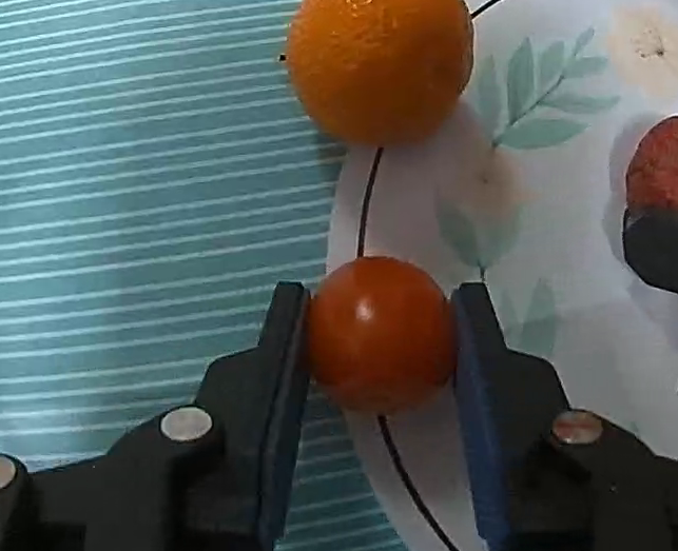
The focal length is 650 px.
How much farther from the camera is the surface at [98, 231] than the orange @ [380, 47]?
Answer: Close to 0.8 inches.
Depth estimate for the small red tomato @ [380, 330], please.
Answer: 4.1 inches.
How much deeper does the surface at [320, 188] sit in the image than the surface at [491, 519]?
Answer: Just about 2.5 inches.
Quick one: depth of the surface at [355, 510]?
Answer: 5.0 inches, roughly.
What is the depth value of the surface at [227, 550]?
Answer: Around 2.9 inches.
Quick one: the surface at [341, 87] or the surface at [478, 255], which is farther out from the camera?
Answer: That's the surface at [478, 255].
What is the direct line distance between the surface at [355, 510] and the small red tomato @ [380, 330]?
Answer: The distance is about 1.7 inches.
